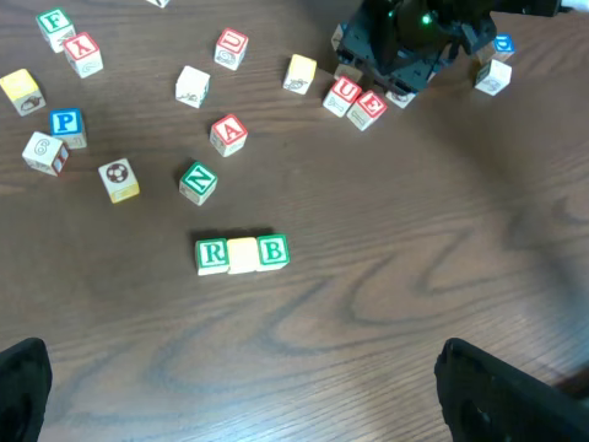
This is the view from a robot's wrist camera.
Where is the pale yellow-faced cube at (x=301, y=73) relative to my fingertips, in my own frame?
Right 7.3 cm; up 2.3 cm; forward 43.1 cm

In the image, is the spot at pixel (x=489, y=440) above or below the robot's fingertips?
Below

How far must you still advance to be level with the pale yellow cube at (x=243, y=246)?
27.5 cm

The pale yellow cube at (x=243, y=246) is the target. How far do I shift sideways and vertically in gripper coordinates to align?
Right 0.4 cm; down 12.4 cm

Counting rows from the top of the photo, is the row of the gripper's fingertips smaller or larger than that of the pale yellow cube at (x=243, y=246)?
Larger

